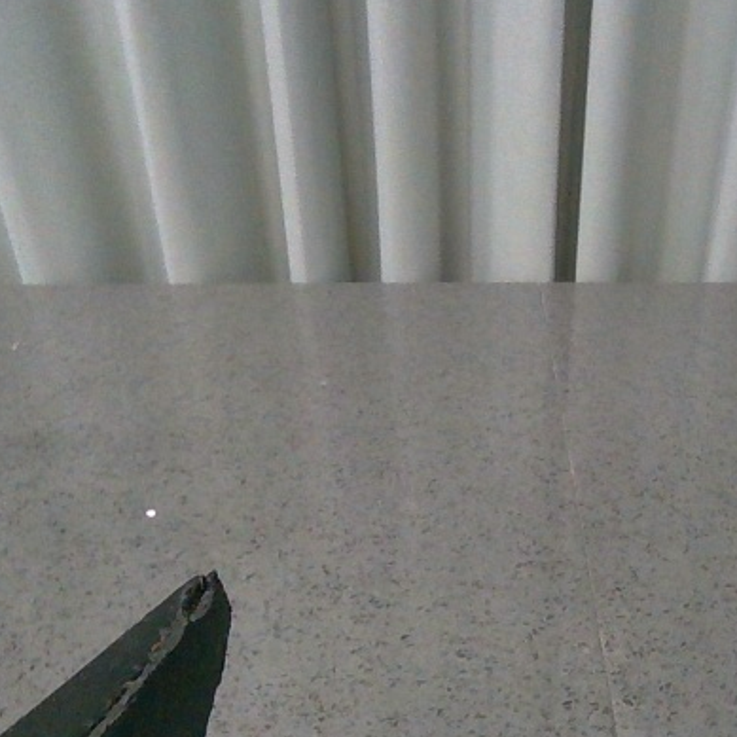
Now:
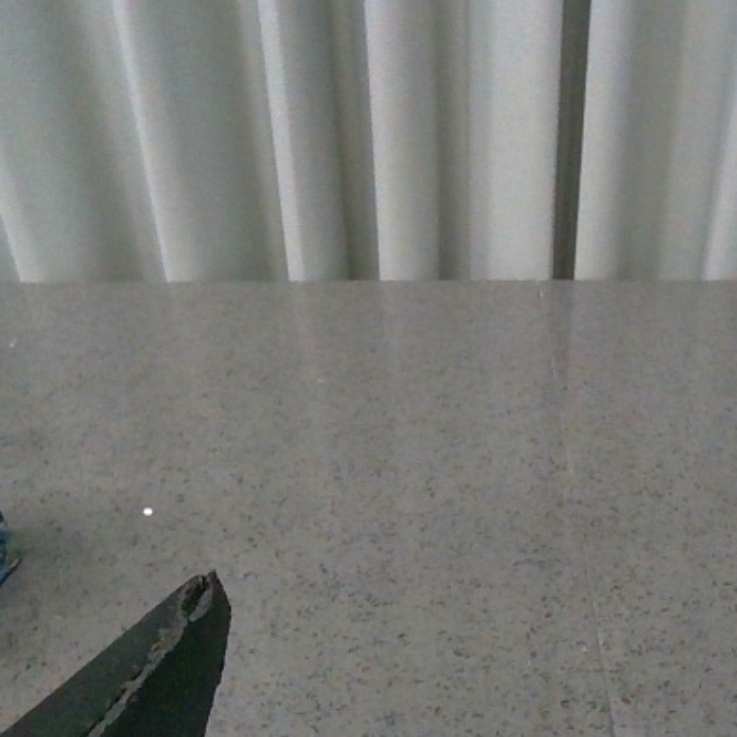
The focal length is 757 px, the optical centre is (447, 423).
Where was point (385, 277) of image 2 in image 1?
[387, 279]
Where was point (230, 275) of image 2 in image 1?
[232, 277]
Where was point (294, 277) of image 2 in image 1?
[296, 279]
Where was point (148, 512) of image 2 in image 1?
[151, 513]
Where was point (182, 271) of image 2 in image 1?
[185, 273]
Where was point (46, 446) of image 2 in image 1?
[49, 447]
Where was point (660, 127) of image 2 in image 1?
[661, 130]
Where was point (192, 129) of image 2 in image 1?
[194, 132]
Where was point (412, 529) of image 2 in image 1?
[414, 531]
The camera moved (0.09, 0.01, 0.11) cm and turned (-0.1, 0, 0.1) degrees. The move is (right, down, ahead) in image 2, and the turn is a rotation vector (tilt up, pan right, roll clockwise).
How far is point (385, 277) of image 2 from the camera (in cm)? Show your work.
Same point in image 1: (387, 279)
Lens distortion: small
With the camera's turn undone = (387, 279) rotated by (0.1, 0, -0.1) degrees = (387, 278)
Shift in x = 387 − 385 = 2 px, too small to triangulate
Depth ≈ 71.0 cm
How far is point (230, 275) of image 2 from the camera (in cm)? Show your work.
Same point in image 1: (232, 277)
Lens distortion: small
With the camera's turn undone = (232, 277) rotated by (0.1, 0, -0.1) degrees = (232, 276)
Shift in x = 232 − 230 = 2 px, too small to triangulate
Depth ≈ 73.2 cm
